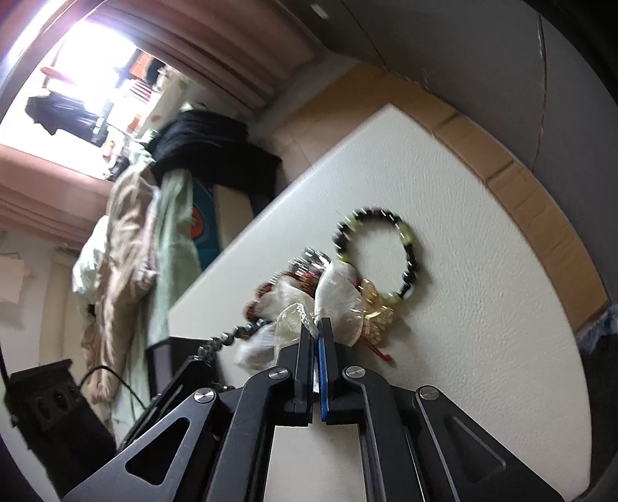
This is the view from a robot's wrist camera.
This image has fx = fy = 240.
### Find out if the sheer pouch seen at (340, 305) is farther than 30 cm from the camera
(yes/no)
No.

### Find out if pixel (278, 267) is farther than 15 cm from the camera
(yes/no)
Yes.

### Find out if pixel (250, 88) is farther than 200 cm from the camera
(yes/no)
No.

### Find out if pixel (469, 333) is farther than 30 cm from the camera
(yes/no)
No.

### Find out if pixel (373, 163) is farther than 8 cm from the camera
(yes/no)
Yes.

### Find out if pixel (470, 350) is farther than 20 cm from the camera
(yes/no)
No.

